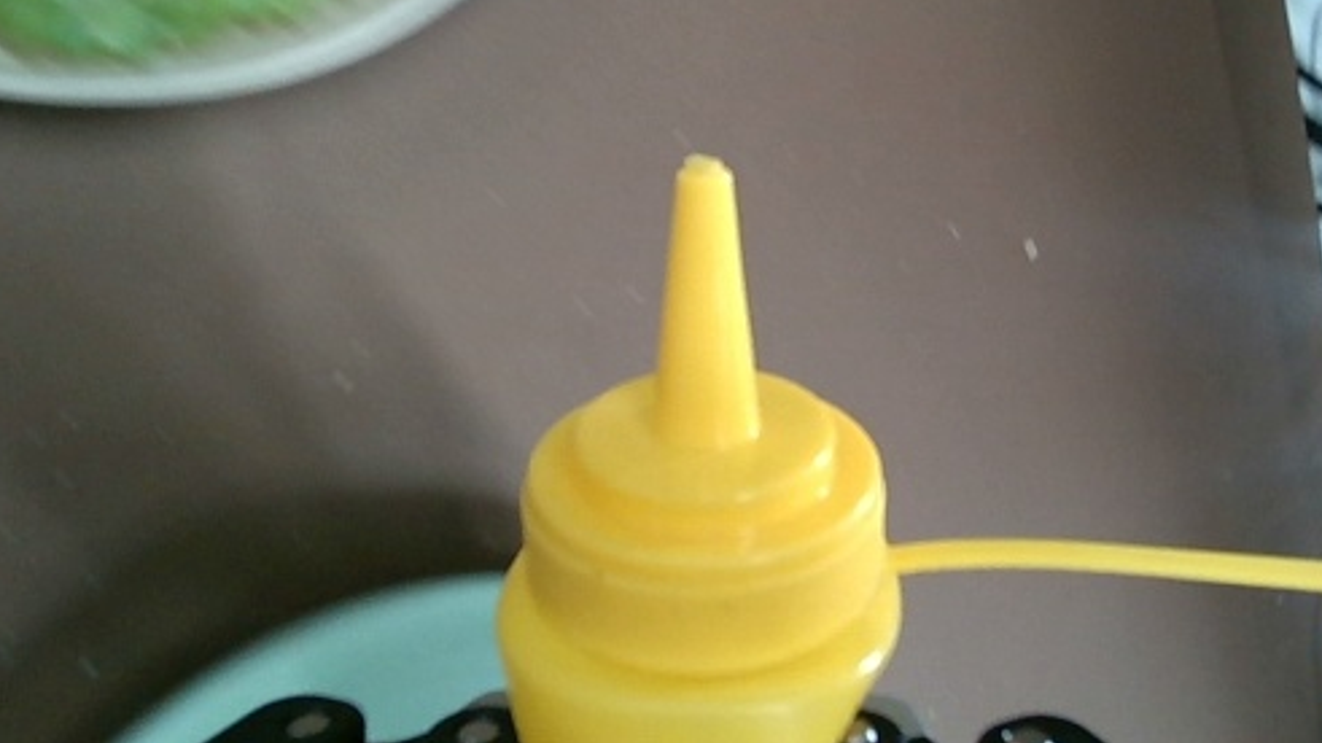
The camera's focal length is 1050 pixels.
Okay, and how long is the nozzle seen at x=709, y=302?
Looks like 2.8cm.

